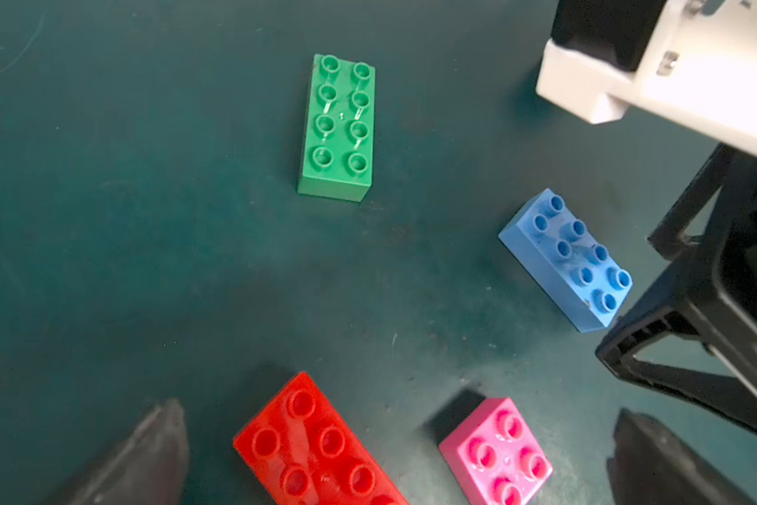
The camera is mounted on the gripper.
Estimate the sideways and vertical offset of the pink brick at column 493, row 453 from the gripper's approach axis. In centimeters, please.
Aligning the claw with the pink brick at column 493, row 453 in the gripper's frame takes 4 cm right and 8 cm down.
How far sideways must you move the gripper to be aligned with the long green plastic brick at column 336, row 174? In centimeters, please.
Measured left/right from the fingertips, the long green plastic brick at column 336, row 174 sits 3 cm left.
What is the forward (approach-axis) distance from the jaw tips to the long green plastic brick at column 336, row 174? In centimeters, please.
Projected onto the approach axis, the distance from the fingertips to the long green plastic brick at column 336, row 174 comes to 12 cm.
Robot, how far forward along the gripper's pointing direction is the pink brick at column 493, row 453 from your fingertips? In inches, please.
Measured along the approach axis, the fingertips are short of the pink brick at column 493, row 453 by 2 in.
